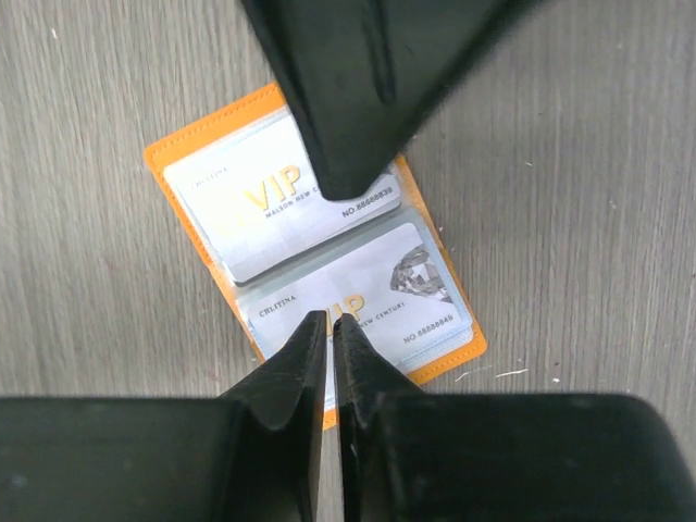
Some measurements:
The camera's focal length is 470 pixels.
The fingertips would come level with the card holder near (350, 255) after a forward move of 6cm.
I need to move sideways to line up with the card holder near (350, 255), and the move is 1cm right.
